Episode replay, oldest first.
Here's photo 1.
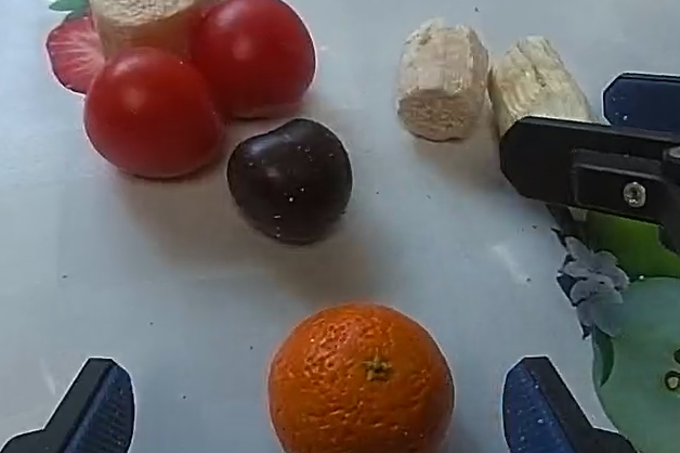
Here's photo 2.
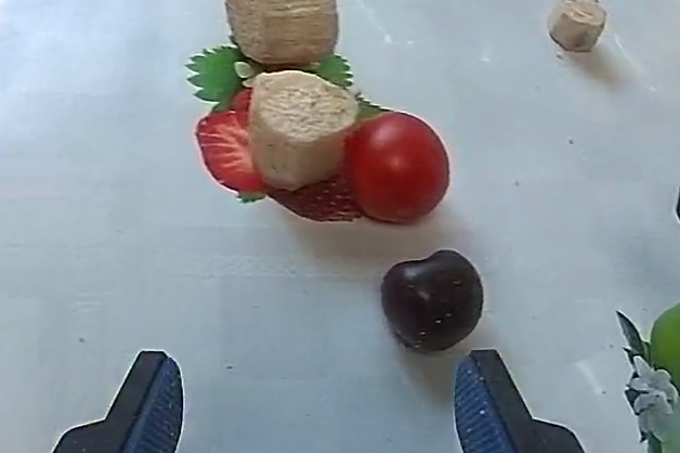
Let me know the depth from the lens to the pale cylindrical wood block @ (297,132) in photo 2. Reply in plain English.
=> 187 millimetres, roughly.
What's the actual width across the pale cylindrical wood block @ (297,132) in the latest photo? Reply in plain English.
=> Best guess: 27 millimetres.
